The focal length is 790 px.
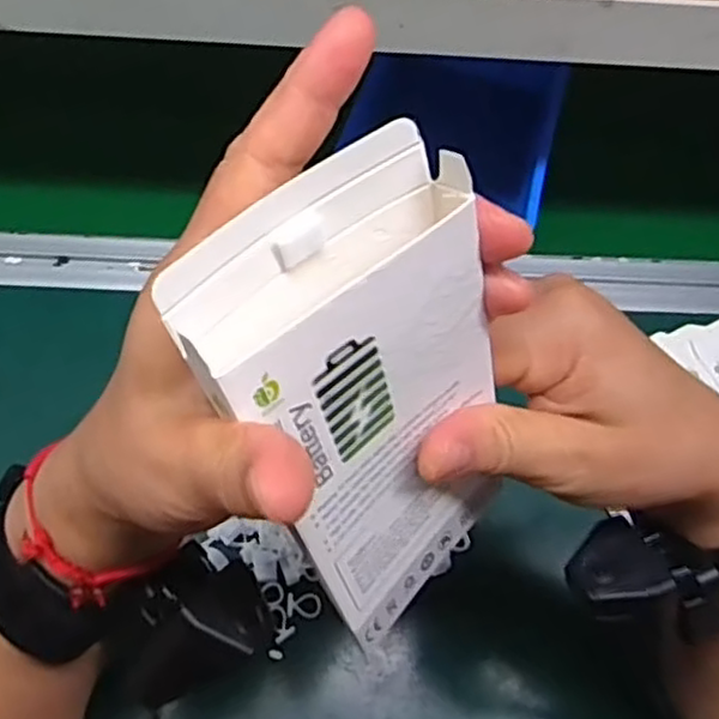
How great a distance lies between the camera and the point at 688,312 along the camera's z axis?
551 mm

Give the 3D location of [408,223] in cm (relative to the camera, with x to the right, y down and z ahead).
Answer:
(1.2, -3.5, 20.2)

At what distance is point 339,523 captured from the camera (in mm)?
221

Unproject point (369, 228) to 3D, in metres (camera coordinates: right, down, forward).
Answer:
(0.002, -0.033, 0.197)

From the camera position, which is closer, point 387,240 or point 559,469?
point 387,240

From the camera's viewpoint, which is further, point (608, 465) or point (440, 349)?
point (608, 465)

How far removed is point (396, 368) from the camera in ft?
0.680

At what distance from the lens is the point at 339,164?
18.2 centimetres

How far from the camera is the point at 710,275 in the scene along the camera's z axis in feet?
1.869

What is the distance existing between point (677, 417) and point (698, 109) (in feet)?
1.424

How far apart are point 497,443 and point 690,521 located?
104 millimetres

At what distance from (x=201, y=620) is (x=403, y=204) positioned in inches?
6.16

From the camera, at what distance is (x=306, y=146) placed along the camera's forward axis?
0.191m

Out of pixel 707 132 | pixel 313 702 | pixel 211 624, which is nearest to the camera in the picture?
pixel 211 624

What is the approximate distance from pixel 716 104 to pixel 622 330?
1.392 feet

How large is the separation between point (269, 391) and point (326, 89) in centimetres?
7.4

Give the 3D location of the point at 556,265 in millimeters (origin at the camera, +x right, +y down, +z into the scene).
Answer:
(135, -65, 554)

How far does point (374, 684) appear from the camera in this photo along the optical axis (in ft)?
1.382

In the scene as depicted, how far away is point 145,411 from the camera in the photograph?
0.199m

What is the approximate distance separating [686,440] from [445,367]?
8.9cm

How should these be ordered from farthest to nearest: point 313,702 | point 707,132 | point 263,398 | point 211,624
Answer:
point 707,132 > point 313,702 > point 211,624 > point 263,398

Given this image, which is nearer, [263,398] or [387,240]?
[263,398]

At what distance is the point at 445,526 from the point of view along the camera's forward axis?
10.58 inches
